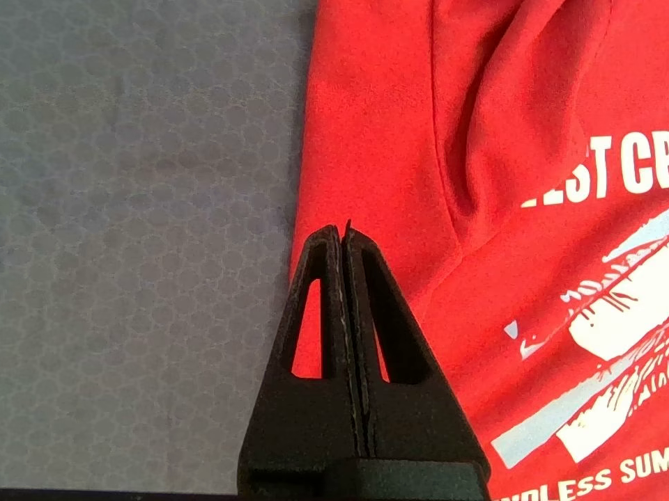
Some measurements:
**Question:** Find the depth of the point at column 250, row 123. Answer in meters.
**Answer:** around 0.150 m

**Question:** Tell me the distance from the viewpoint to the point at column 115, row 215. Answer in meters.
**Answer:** around 0.140 m

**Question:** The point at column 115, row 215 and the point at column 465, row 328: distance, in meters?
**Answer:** around 0.136 m

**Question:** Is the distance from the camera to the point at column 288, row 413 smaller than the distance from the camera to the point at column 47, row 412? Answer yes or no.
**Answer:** yes

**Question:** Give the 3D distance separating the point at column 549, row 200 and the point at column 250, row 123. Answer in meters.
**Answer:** around 0.121 m

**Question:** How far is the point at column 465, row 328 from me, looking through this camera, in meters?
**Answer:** around 0.184 m

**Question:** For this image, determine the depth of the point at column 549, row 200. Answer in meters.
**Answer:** around 0.187 m

